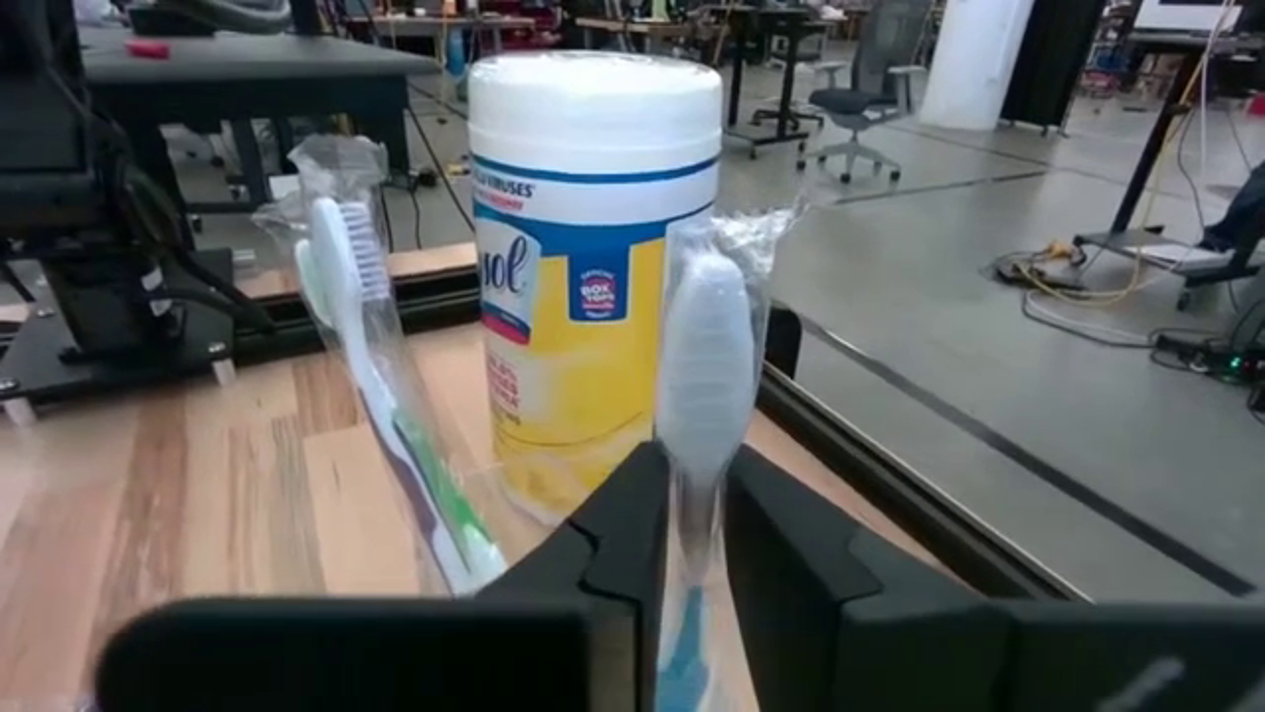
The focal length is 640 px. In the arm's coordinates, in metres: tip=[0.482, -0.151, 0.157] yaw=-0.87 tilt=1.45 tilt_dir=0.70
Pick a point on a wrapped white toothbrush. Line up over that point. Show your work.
Wrapped white toothbrush: pixel (706, 376)
Where the gripper would land: below the image
Offset right in the image ≈ 0.000 m
Offset up in the image ≈ -0.009 m, after correcting for the viewing angle (in raw pixels, the point is above the landing spot)
Image right, in the arm's axes = (cos(yaw), sin(yaw)) = (cos(-0.87), sin(-0.87)) = (0.645, -0.764)
Image up, in the arm's axes = (-sin(yaw), cos(yaw)) = (0.764, 0.645)
Move = offset right * image right + offset up * image up = 0.000 * (0.645, -0.764) + (-0.009) * (0.764, 0.645) = (-0.007, -0.006) m
New position = tip + move = (0.482, -0.151) + (-0.007, -0.006) = (0.475, -0.157) m
Distance to move = sqrt((-0.007)^2 + (-0.006)^2) = 0.009 m
Lined up before moving (within 0.02 m)? 0.009 < 0.02, so yes
